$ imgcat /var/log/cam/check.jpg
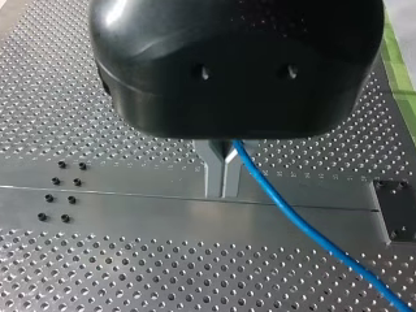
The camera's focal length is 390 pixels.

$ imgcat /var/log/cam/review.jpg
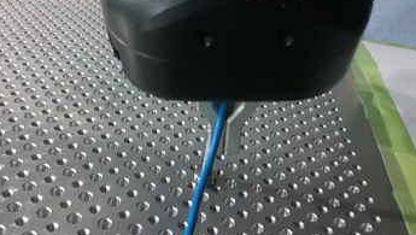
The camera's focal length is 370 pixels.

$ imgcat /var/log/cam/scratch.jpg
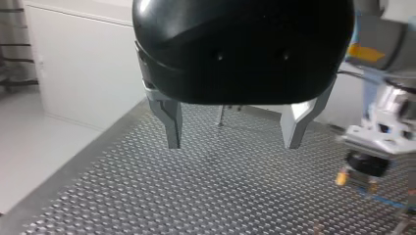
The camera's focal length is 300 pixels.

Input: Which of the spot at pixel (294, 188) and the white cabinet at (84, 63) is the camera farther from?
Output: white cabinet at (84, 63)
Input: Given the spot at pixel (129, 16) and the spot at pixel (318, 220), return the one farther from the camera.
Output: spot at pixel (129, 16)
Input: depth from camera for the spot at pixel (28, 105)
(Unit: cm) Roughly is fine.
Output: 213
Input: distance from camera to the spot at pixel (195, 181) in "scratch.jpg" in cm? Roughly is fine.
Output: 63
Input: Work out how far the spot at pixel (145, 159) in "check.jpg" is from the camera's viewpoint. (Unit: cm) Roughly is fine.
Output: 58
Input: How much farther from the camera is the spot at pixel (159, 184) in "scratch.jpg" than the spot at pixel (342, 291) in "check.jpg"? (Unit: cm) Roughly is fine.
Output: 15
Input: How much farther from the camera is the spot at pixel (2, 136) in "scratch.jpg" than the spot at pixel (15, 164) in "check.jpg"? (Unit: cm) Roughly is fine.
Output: 125
